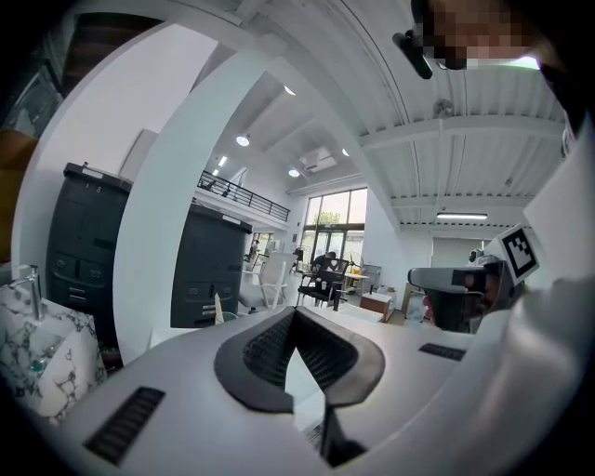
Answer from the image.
How far back from the toothbrush seen at (218, 310) is point (259, 246) along the optical axis (metres)? Tell me briefly.
Answer: Something like 6.84 m.
Quick one: depth of point (320, 128) (metres)? Answer in a sentence.
Answer: The depth is 4.14 m.
By what amount is point (295, 175) deeper than point (176, 286) (metres)? Tell me briefly.
Answer: 5.64 m farther.
